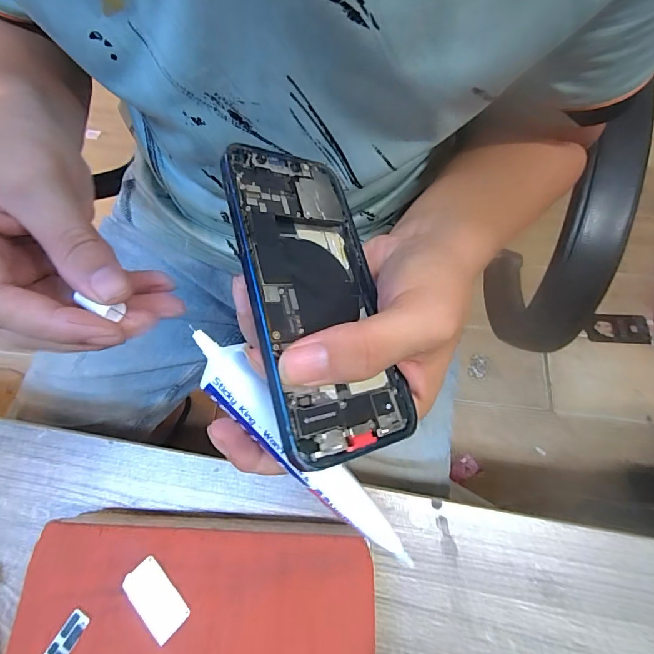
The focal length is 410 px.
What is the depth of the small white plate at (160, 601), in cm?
18.4
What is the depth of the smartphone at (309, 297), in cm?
18.9
